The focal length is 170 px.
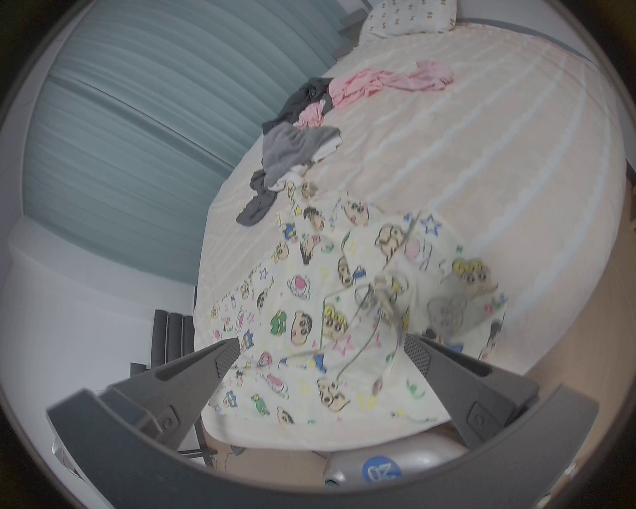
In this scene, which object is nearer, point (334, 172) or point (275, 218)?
point (334, 172)

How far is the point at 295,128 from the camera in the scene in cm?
42.2

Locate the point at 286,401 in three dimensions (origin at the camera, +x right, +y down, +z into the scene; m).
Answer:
(-0.048, 0.225, 0.211)

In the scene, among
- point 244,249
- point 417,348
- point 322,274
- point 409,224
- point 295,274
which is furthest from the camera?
point 244,249

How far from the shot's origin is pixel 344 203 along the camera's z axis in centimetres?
25.7

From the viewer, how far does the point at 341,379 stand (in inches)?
6.55

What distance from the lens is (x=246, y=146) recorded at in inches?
47.56

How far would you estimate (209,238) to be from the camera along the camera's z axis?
2.802ft

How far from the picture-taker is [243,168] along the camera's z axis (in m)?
0.893

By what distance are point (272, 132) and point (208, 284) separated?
23.86 inches

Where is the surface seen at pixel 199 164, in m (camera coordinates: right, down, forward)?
(-0.985, -0.751, 1.158)

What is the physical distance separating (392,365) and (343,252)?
154 mm

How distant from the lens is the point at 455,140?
0.185m

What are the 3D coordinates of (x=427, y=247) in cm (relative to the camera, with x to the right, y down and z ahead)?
(12.5, -0.8, 17.5)

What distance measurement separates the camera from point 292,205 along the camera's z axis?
1.110ft

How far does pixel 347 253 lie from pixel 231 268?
42.0cm

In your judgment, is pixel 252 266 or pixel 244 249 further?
pixel 244 249

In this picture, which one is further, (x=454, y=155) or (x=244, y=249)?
(x=244, y=249)

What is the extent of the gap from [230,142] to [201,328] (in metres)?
1.338

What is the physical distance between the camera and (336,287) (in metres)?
0.234

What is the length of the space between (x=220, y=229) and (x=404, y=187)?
79.0cm

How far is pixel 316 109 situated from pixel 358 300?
59.1 centimetres

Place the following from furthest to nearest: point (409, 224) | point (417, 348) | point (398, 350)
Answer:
point (409, 224), point (398, 350), point (417, 348)
